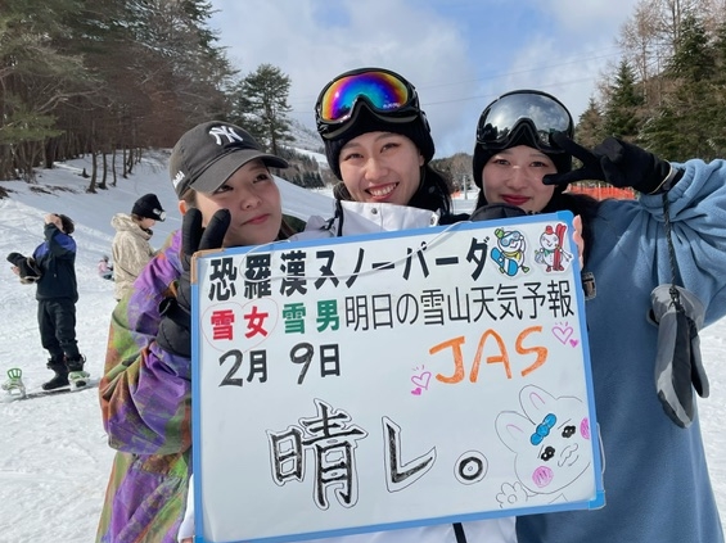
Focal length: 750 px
The width across the white whiteboard sign at column 389, row 381 works out to 0.61 m.
The physical length of the gray glove at column 679, row 352 comes to roughly 0.23 m.
Lengthwise, the black glove at column 183, row 301 comes in at around 0.24 m.
